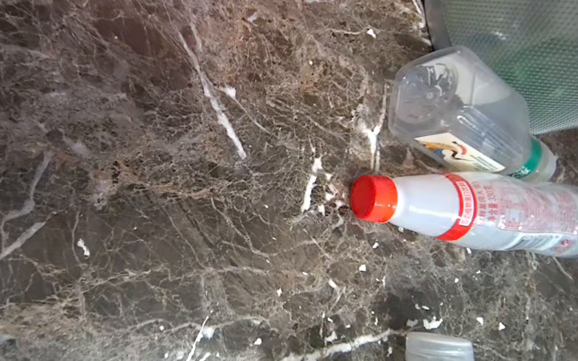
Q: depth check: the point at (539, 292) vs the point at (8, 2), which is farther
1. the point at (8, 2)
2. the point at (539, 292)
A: 2
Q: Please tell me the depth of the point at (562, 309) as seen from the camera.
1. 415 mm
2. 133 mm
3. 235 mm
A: 1
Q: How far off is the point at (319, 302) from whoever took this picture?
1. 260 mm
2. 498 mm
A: 1
